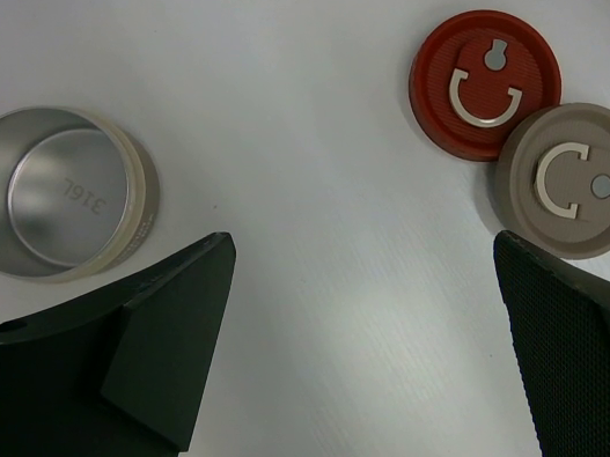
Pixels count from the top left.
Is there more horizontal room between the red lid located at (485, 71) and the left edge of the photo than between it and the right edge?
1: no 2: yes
2
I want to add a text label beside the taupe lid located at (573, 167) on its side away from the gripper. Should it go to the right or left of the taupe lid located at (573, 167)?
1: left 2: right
2
